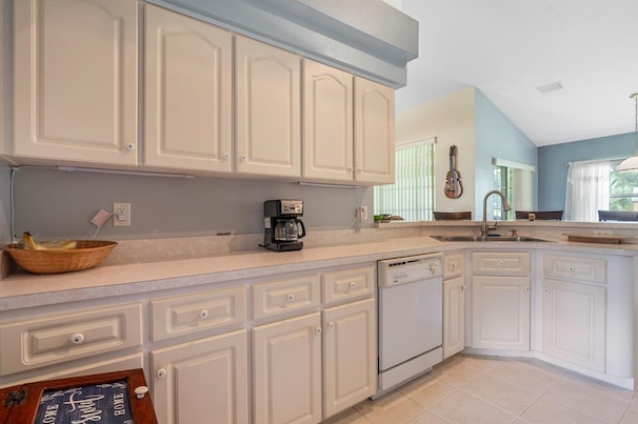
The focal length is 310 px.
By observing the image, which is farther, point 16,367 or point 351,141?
point 351,141

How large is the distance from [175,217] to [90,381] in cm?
99

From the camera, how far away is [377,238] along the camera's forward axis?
263 cm

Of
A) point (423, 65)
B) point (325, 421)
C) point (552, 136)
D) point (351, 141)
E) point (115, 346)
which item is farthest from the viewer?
point (552, 136)

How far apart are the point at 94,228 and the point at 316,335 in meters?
1.22

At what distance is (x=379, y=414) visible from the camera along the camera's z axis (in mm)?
1754

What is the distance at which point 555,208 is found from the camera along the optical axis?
662 cm

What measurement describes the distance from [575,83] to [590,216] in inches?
126

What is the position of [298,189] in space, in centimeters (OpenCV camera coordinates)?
(-15, -16, 221)

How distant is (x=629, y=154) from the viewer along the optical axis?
573cm

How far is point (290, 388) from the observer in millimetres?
1445

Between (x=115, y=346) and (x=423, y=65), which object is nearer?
(x=115, y=346)

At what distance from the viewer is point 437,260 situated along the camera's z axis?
209 cm

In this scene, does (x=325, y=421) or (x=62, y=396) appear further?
(x=325, y=421)

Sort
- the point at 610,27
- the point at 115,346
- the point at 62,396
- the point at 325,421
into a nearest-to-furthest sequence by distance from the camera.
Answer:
1. the point at 62,396
2. the point at 115,346
3. the point at 325,421
4. the point at 610,27

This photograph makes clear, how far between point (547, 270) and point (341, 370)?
5.56 ft

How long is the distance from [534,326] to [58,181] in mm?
3120

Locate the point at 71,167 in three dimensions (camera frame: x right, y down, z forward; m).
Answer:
(-1.17, -0.21, 1.44)

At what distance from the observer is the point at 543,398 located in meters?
1.89

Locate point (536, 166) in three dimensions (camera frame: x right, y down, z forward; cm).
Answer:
(483, -100, 686)

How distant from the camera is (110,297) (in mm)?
1042

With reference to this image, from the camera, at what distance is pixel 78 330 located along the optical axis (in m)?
0.99

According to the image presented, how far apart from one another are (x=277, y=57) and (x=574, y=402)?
271cm
